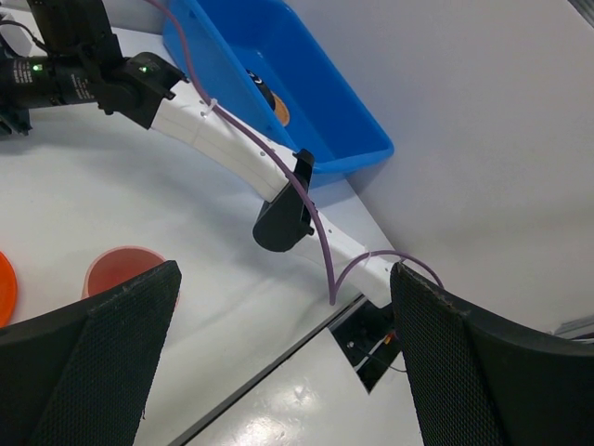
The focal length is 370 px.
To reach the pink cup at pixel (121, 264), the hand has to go left.
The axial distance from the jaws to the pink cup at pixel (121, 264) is 0.123 m.
